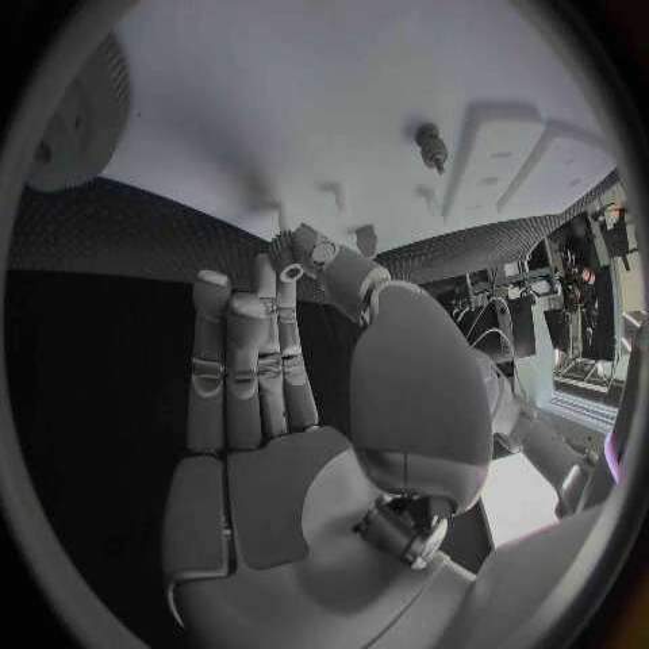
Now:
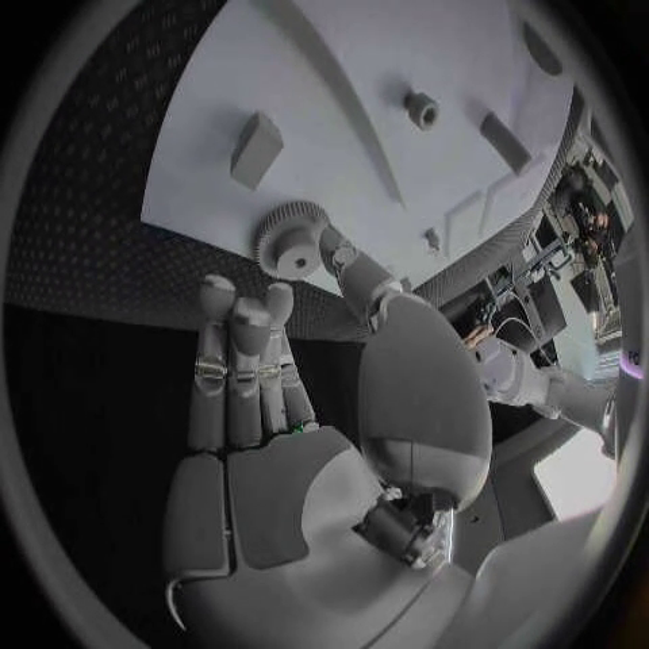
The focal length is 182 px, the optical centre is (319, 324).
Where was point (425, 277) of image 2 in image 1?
[402, 238]
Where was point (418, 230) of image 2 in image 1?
[402, 111]
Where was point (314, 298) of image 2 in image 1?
[192, 225]
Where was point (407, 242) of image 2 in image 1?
[374, 136]
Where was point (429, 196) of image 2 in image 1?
out of view
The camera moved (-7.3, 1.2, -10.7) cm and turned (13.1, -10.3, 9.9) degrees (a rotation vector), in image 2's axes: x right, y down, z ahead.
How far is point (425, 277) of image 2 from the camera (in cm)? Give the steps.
In image 1: (402, 238)
Lens distortion: too large to triangulate
Estimated depth ≈ 30.5 cm
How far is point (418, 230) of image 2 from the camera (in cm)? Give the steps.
In image 1: (402, 111)
Lens distortion: too large to triangulate
Estimated depth ≈ 17.5 cm
